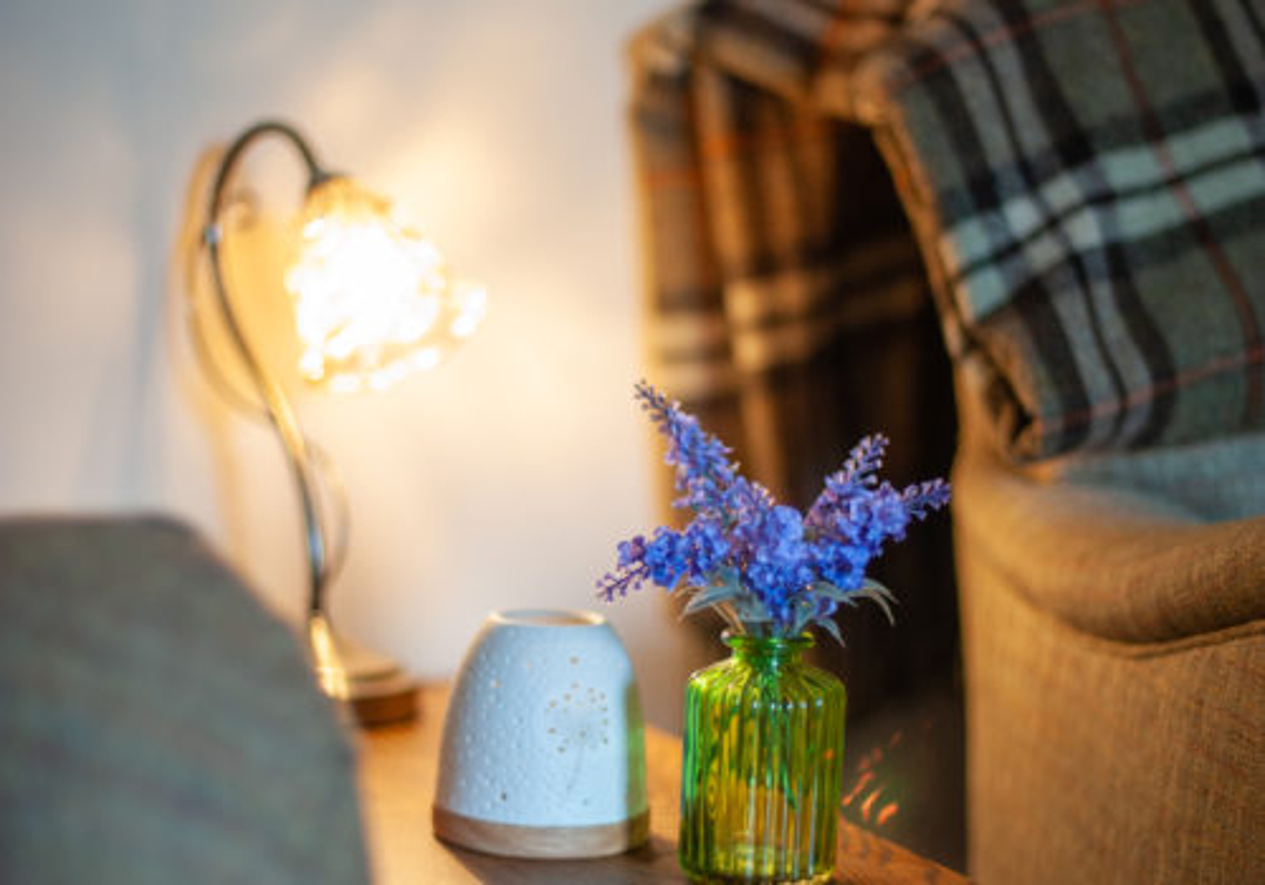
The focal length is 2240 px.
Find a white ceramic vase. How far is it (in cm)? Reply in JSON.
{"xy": [542, 742], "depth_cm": 110.1}
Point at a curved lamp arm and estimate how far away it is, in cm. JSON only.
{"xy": [261, 370], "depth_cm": 139.1}
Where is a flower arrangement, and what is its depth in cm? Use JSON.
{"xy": [767, 534], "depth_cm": 104.5}
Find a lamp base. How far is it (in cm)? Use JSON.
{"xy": [360, 678], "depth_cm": 137.3}
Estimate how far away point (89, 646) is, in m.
0.761
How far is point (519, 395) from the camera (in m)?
1.630
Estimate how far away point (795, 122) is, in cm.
168.8
